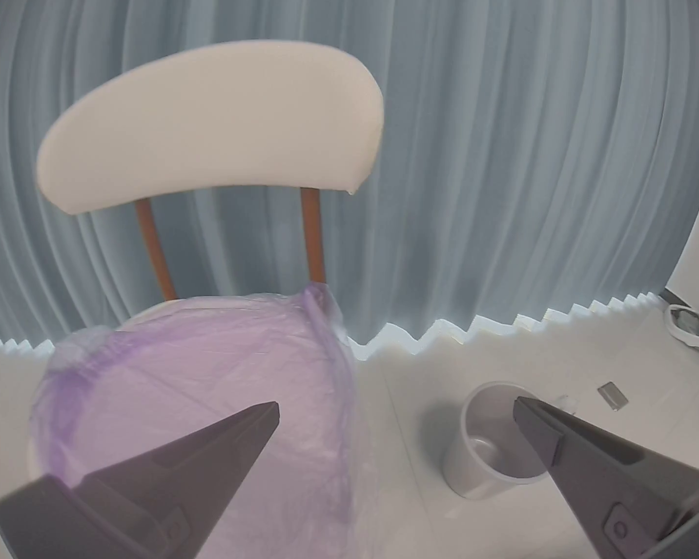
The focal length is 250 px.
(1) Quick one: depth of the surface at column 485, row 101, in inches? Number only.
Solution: 20.9
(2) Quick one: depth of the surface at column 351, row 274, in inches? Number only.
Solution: 29.9
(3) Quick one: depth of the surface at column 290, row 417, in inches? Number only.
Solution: 9.2
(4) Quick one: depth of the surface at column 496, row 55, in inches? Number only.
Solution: 17.3
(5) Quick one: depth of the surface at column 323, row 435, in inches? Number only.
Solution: 8.7
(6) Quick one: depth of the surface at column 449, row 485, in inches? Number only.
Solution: 18.7
